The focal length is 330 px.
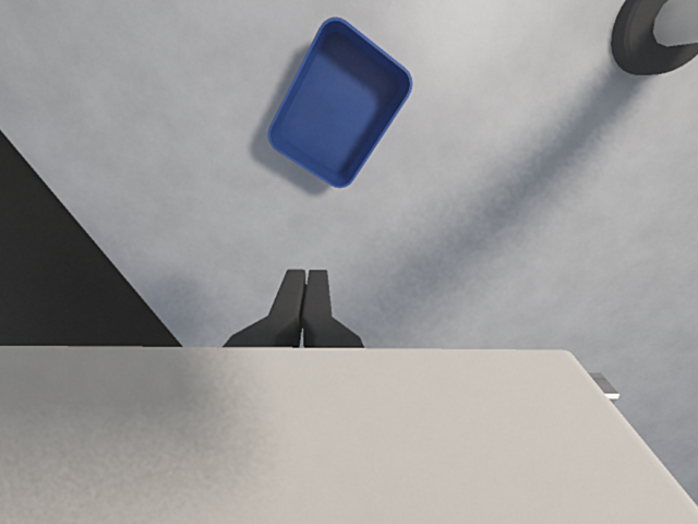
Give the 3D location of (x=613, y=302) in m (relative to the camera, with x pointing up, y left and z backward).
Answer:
(-0.060, -0.383, -0.488)

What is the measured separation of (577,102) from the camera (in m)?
0.362

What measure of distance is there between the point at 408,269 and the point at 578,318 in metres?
0.276

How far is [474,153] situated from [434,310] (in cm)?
22.3

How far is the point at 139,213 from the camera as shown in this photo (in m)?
0.404

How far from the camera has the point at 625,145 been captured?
1.262ft

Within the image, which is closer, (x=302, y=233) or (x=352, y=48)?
(x=352, y=48)

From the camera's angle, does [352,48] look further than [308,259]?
No

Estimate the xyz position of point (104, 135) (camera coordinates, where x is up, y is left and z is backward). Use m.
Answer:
(0.143, 0.278, -0.361)

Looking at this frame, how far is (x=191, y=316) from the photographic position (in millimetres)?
479

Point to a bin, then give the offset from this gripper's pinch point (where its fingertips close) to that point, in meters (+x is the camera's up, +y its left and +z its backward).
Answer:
[339, 104], offset (0.178, -0.003, -0.240)

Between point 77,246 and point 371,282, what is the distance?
521mm

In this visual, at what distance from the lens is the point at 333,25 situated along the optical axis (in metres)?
0.288

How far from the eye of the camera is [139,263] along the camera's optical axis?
0.437m

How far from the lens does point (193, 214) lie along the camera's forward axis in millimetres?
407

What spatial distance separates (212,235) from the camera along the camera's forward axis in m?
0.421

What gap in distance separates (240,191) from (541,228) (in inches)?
15.16
